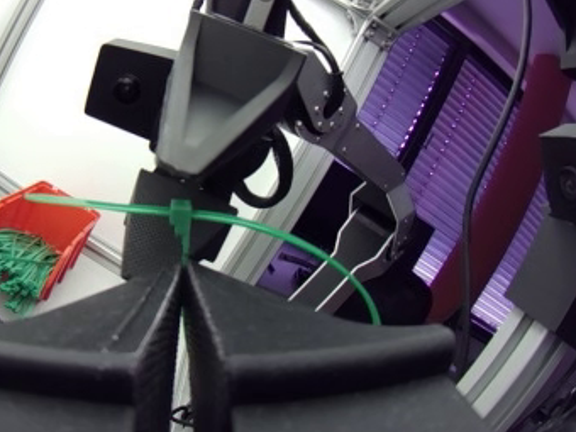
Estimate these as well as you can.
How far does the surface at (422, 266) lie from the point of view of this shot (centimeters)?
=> About 287.2 centimeters
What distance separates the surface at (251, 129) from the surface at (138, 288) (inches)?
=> About 2.9 inches
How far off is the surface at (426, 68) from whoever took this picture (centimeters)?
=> About 255.0 centimeters
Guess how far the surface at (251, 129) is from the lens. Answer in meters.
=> About 0.131 meters
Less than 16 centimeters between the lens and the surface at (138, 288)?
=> Yes
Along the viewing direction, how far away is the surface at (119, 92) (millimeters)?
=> About 177 millimeters
